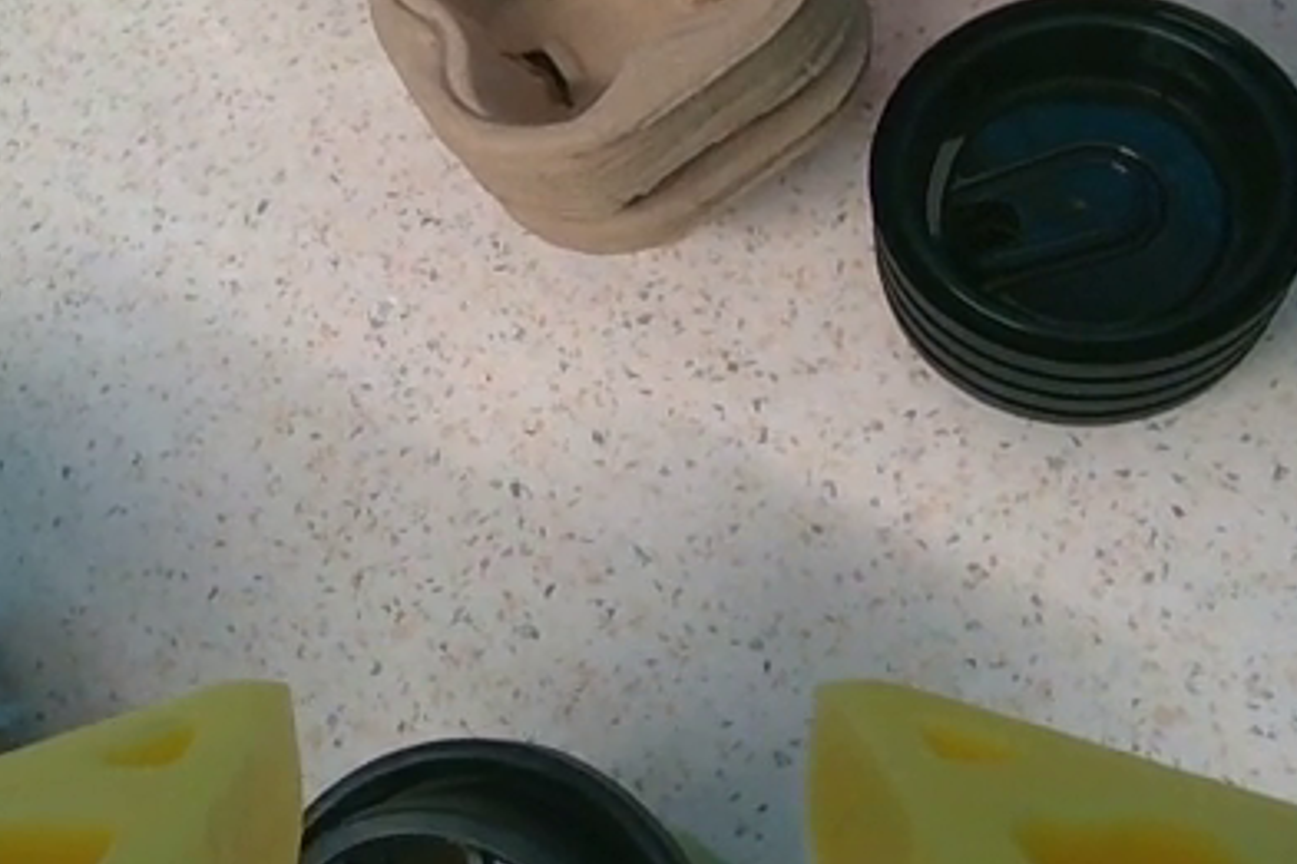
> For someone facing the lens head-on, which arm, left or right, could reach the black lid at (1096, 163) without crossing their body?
Left.
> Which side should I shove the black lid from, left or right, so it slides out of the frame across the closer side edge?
Left.
